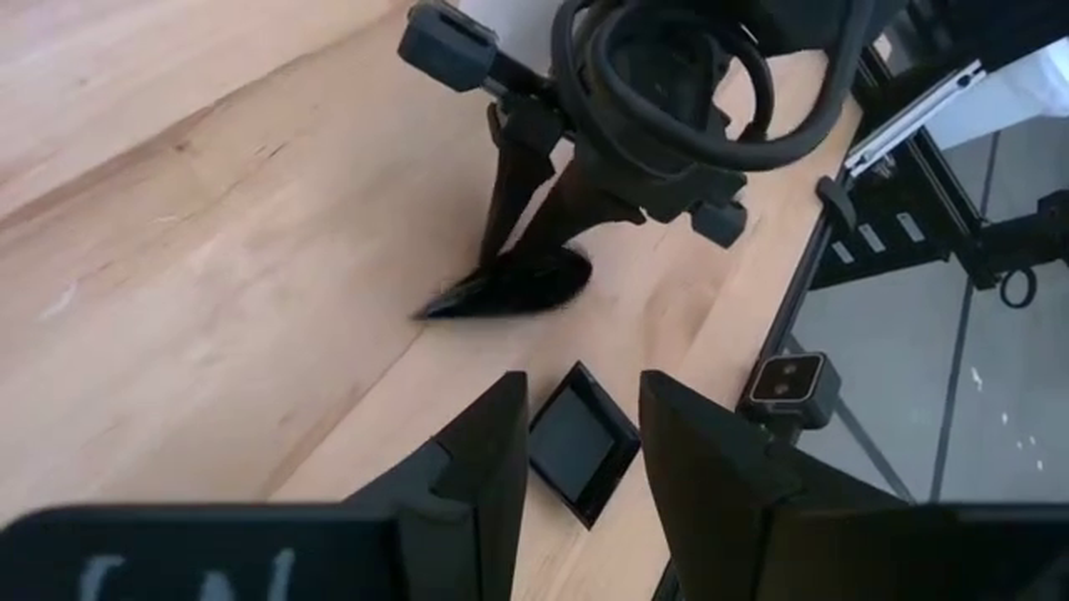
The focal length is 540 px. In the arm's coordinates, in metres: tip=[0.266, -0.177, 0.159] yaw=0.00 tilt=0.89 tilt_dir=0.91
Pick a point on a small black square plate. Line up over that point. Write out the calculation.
Small black square plate: pixel (585, 443)
Going straight down, the gripper lands at: (337, 441)
Offset right in the picture ≈ 0.128 m
Offset up in the picture ≈ 0.003 m
Picture right, in the arm's axes = (cos(yaw), sin(yaw)) = (cos(0.00), sin(0.00)) = (1.000, 0.000)
Picture up, in the arm's axes = (-sin(yaw), cos(yaw)) = (0.000, 1.000)
Move = offset right × picture right + offset up × picture up = 0.128 × (1.000, 0.000) + 0.003 × (0.000, 1.000) = (0.128, 0.003) m
New position = tip + move = (0.266, -0.177) + (0.128, 0.003) = (0.394, -0.174) m
Length of the move = √(0.128² + 0.003²) = 0.128 m
Lined up already (within 0.02 m)? 0.128 ≥ 0.02, so no
